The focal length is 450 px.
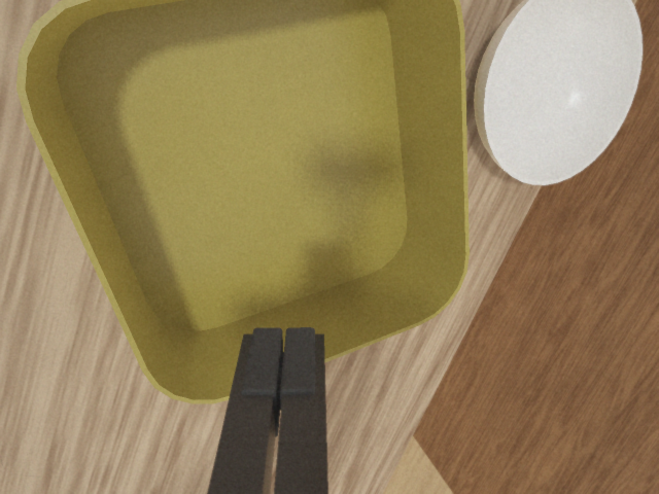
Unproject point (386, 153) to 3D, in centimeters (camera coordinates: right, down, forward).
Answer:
(4.4, -7.2, 34.4)

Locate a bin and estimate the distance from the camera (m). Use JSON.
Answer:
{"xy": [255, 168], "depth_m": 0.312}

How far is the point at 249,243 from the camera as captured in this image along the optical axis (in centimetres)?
33.2

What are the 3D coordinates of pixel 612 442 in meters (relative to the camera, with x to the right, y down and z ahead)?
(0.347, 0.240, 0.550)

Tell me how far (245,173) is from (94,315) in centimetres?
14.6

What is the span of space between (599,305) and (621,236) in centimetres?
9.6

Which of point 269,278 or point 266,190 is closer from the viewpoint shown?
point 266,190

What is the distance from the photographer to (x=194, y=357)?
0.31m

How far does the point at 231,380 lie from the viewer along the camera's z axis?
11.53 inches

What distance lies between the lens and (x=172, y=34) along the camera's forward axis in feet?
0.86

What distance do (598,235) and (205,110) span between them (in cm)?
57.0

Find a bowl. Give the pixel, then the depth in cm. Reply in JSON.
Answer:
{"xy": [557, 85], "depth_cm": 37.6}

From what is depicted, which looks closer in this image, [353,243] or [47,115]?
[47,115]

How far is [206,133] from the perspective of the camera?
0.956ft

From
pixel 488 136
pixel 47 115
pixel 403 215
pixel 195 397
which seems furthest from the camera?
pixel 403 215

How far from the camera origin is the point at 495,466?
0.68 m

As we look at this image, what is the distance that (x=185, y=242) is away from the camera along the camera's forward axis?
314mm

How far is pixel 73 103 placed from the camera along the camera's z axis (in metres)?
0.26

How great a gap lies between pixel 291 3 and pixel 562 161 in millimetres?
250
